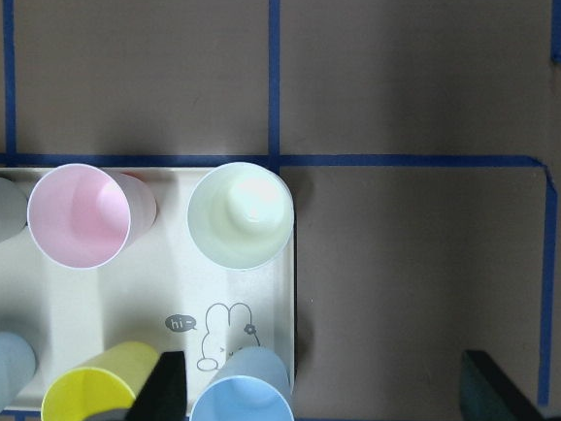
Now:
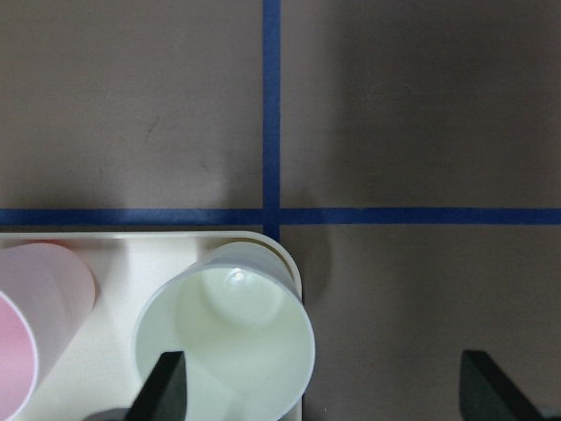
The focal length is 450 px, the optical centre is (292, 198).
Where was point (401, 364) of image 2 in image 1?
[364, 266]
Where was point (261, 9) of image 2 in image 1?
[268, 24]
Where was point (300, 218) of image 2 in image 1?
[293, 161]
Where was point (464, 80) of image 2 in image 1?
[401, 68]
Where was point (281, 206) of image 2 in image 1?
[280, 153]
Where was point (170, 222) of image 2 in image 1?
[206, 164]
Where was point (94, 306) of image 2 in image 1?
[155, 220]
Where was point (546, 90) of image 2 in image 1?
[458, 74]
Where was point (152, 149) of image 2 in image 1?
[196, 115]
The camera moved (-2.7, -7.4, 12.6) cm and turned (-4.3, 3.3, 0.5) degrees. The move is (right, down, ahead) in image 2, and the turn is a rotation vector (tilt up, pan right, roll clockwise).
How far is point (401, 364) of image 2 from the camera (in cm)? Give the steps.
In image 1: (364, 266)
Lens distortion: small
With the camera's turn undone = (364, 266) rotated by (4.3, -3.3, -0.5) degrees = (338, 231)
Disparity in y = 231 - 364 = -133 px
Pixels from centre = 231 - 198 = 33 px
Depth = (focal length * move down - pixels from centre * move ahead) / disparity = (450 * (-7.4) - 33 * 12.6) / (-133) = (-3330 - 415.8) / (-133) = -3745.8 / (-133) = 28.2 cm
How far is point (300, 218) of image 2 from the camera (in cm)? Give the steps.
In image 1: (293, 161)
Lens distortion: small
With the camera's turn undone = (293, 161) rotated by (4.3, -3.3, -0.5) degrees = (266, 127)
Disparity in y = 127 - 218 = -91 px
Pixels from centre = 127 - 198 = -71 px
Depth = (focal length * move down - pixels from centre * move ahead) / disparity = (450 * (-7.4) - (-71) * 12.6) / (-91) = (-3330 - (-894.6)) / (-91) = -2435.4 / (-91) = 26.8 cm
